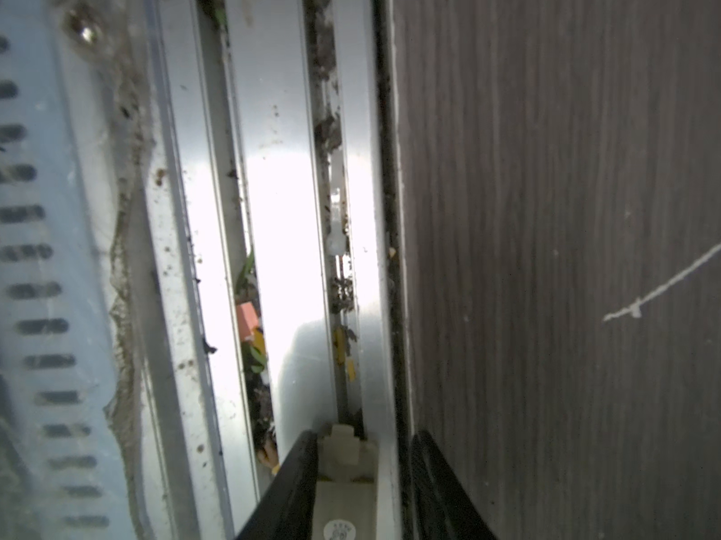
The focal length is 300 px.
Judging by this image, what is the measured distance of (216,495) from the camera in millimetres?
104

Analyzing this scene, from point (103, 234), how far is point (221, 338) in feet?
0.15

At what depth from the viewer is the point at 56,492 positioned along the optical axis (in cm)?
10.5

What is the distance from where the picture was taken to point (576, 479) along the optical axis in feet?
0.33

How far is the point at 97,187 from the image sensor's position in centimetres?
9.1

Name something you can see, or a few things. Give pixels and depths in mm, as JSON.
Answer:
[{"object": "cream battery cover", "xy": [344, 486], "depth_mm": 98}, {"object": "aluminium rail", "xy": [281, 187], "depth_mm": 92}]

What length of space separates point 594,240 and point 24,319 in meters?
0.18

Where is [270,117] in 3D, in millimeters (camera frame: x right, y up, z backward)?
(-26, 42, -90)

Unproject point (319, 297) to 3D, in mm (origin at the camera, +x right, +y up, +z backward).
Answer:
(-13, -8, -96)

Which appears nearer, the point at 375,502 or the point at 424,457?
the point at 424,457

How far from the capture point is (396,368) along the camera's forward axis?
0.10 m

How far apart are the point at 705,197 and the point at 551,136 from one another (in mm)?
49

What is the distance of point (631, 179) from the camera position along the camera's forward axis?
8.8 centimetres

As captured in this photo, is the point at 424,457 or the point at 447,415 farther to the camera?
the point at 447,415

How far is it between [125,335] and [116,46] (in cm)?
7.9

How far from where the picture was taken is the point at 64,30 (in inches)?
3.36

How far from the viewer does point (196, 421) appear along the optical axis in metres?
0.10

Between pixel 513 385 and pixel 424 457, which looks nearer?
pixel 424 457
